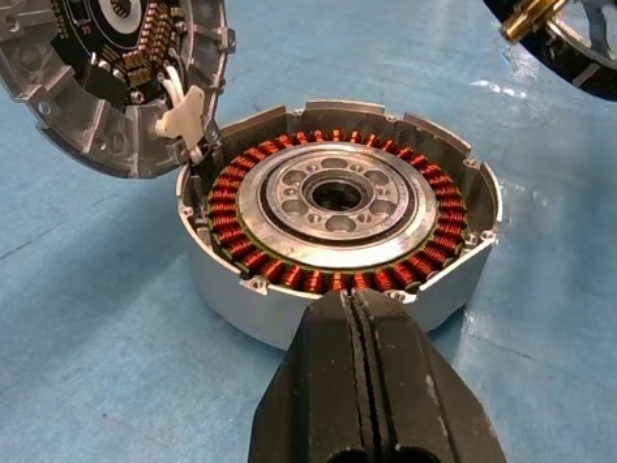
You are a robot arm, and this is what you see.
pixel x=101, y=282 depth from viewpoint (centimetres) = 16
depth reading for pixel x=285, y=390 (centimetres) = 7
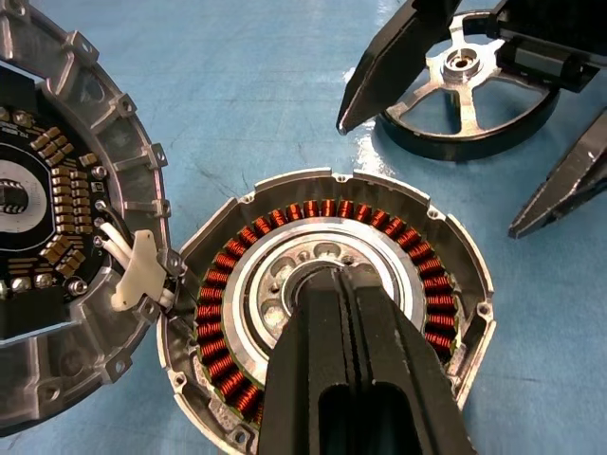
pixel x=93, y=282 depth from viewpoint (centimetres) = 9
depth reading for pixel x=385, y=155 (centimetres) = 18
